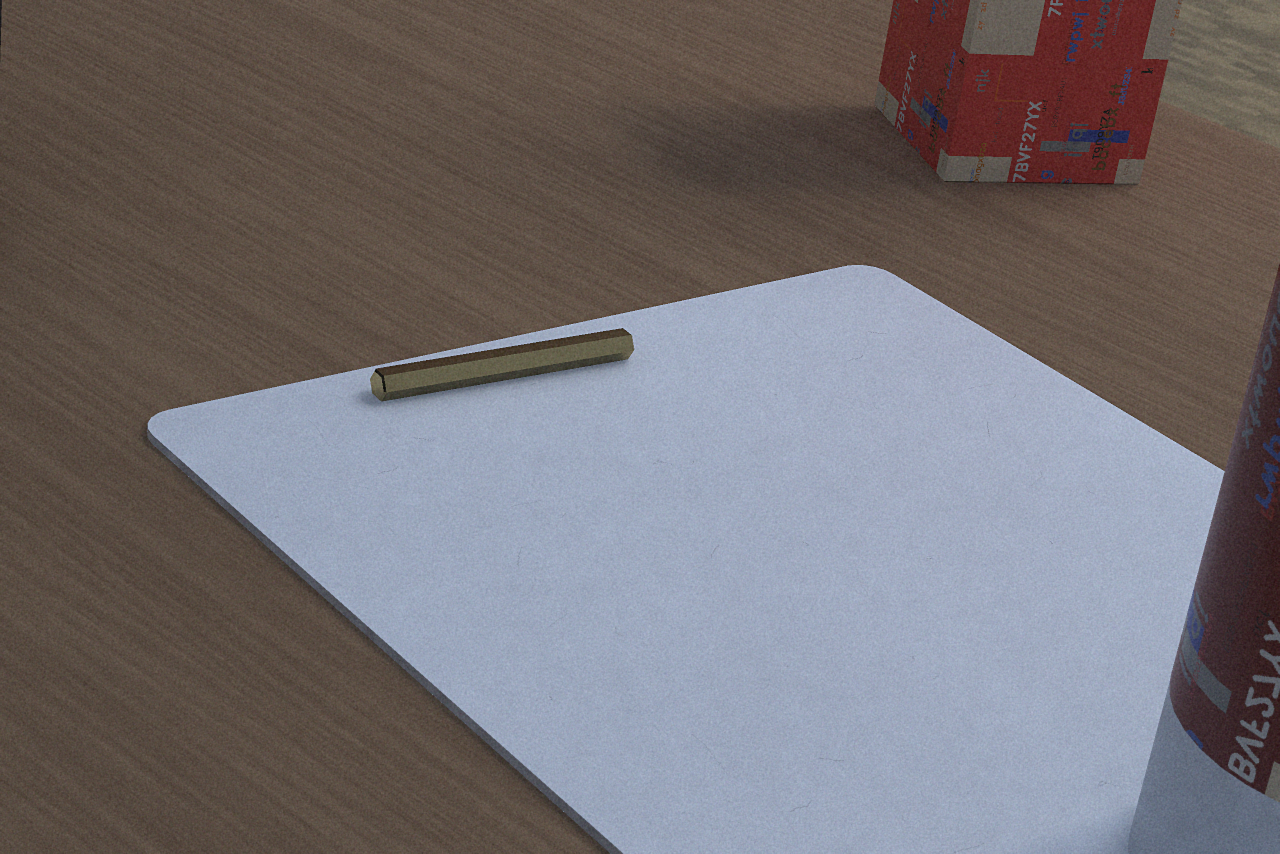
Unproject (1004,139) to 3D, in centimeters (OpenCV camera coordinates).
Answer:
(12.1, -9.5, 91.3)

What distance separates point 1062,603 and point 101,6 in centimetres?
44.8

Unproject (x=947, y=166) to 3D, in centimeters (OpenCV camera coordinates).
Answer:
(10.2, -8.6, 91.2)

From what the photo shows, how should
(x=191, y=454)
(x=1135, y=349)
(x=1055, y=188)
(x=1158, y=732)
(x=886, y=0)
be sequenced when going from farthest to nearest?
(x=886, y=0)
(x=1055, y=188)
(x=1135, y=349)
(x=191, y=454)
(x=1158, y=732)

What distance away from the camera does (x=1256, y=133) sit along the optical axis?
12.188 feet

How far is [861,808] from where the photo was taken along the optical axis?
58.2 cm

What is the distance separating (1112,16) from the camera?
90.2 cm

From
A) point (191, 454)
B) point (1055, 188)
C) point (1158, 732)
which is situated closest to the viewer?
point (1158, 732)

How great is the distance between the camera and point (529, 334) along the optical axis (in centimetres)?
76.4

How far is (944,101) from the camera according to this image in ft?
2.994

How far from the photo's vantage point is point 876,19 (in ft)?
3.466

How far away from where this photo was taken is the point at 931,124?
92.3 cm

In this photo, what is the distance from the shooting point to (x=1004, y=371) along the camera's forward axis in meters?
0.784

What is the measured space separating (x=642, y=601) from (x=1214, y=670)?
0.506ft

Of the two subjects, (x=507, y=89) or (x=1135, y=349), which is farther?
(x=507, y=89)

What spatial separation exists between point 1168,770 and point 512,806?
135 mm

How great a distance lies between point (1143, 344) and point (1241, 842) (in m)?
0.300

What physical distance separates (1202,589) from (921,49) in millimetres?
416

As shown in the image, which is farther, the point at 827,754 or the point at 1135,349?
the point at 1135,349

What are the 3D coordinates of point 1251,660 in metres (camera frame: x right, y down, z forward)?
(0.118, 0.045, 0.529)

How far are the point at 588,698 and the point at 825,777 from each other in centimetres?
5.6

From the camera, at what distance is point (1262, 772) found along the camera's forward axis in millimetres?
533

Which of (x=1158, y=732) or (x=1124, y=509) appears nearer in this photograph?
(x=1158, y=732)
